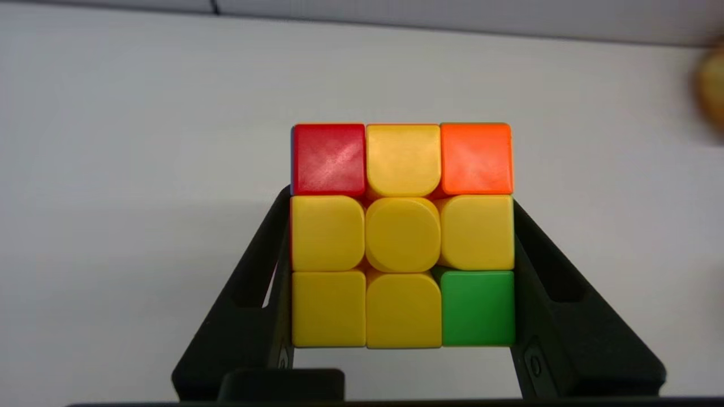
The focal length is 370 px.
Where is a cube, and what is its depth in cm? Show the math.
Pixel: (328, 293)
Edges: (328, 272), (328, 346)
Apparent size = 346 - 272 = 74 px
Physical size ≈ 2.0 cm
Depth = focal length * physical size / apparent size = 370 * 2.0 / 74 = 10.0 cm
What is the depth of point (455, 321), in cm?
9.7
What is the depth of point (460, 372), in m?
0.213
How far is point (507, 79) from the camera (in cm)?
25.5
